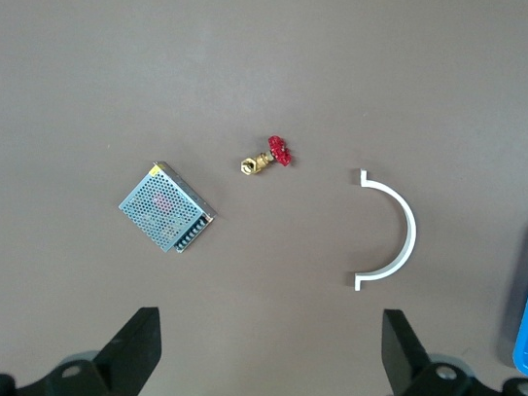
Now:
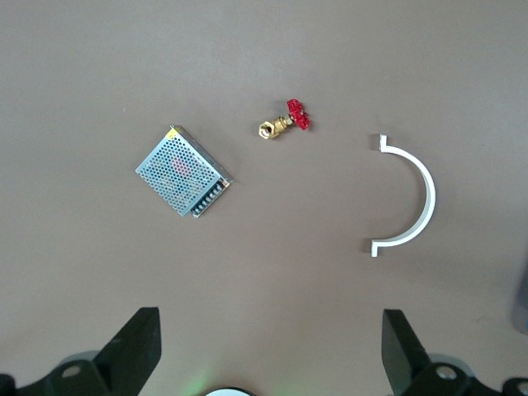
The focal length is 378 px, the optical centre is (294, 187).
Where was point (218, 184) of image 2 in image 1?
[201, 219]
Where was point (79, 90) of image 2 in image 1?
[64, 128]
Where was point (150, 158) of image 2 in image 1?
[133, 194]
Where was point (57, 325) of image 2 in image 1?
[36, 364]
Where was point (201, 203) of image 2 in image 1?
[185, 239]
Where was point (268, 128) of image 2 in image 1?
[250, 164]
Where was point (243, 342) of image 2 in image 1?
[227, 378]
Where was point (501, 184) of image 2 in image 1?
[480, 216]
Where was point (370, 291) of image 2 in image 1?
[355, 325]
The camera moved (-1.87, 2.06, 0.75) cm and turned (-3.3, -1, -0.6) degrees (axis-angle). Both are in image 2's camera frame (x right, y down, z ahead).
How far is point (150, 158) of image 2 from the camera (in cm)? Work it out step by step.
Same point in image 1: (133, 194)
Lens distortion: small
Without the rotation = (133, 194) rotated by (3.3, 1, 0.6) degrees = (141, 171)
Parallax in y = 171 - 158 = 13 px
Pixels from centre = 171 - 187 = -16 px
Depth = (focal length × move down - pixels from centre × move ahead) / parallax = (378 × 2.06 - (-16) × 0.75) / 13 = (778.68 - (-12)) / 13 = 790.68 / 13 = 60.8 cm
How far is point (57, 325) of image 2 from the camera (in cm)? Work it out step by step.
Same point in image 1: (36, 364)
Lens distortion: small
Without the rotation = (36, 364) rotated by (3.3, 1, 0.6) degrees = (50, 334)
Parallax in y = 334 - 325 = 9 px, too small to triangulate
Estimated depth ≈ 73.2 cm
